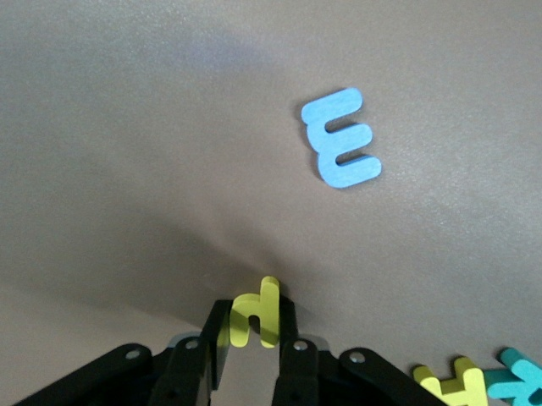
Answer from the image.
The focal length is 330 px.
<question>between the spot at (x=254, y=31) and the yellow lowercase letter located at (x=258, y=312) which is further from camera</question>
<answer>yellow lowercase letter located at (x=258, y=312)</answer>
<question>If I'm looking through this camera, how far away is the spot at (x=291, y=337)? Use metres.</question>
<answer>0.126</answer>
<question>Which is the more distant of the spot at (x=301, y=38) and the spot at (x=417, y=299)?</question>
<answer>spot at (x=417, y=299)</answer>
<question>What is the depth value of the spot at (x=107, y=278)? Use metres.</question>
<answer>0.155</answer>
